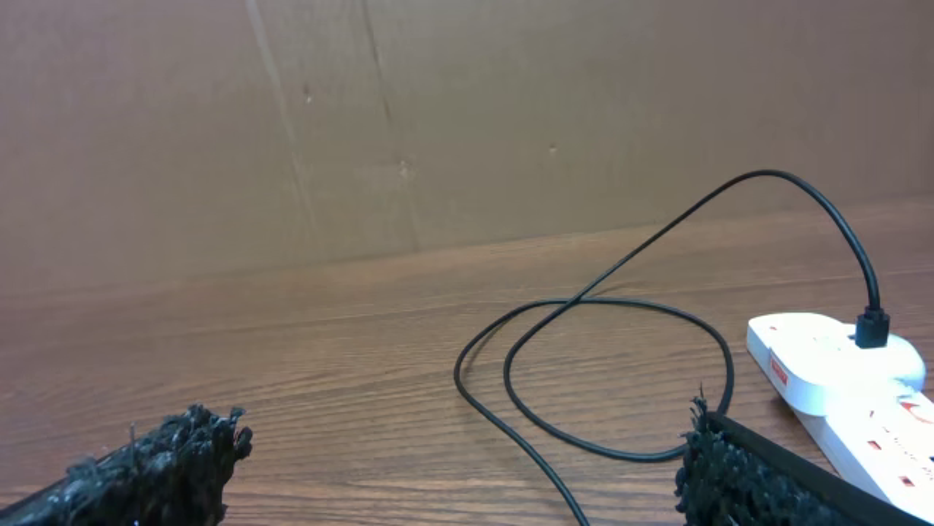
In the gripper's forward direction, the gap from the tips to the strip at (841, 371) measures 0.141 metres.
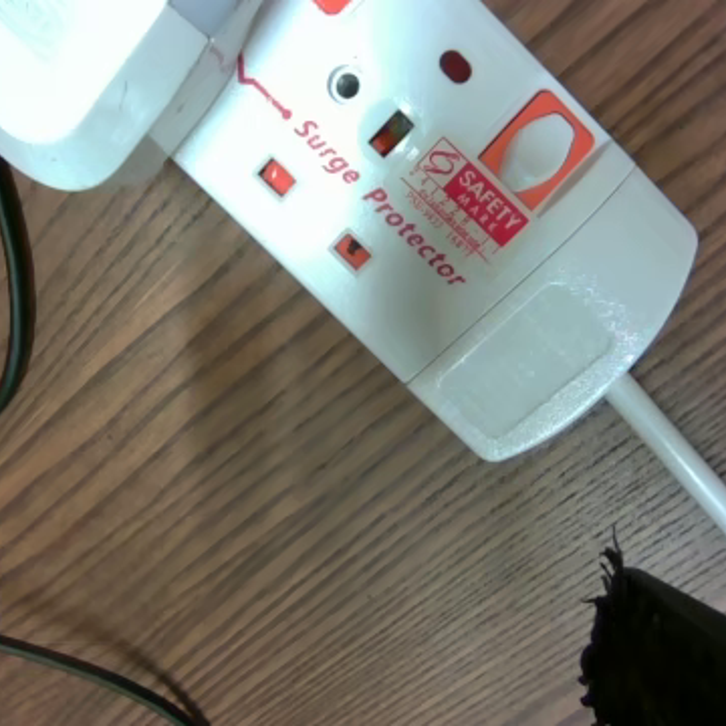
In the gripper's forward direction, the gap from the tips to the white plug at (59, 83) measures 0.042 metres.
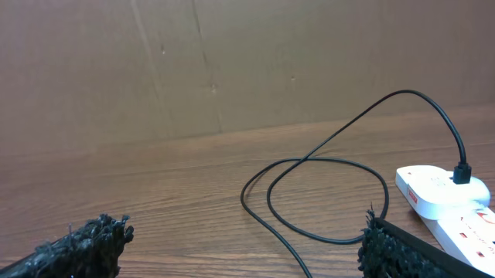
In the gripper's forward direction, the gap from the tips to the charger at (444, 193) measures 0.145 metres.
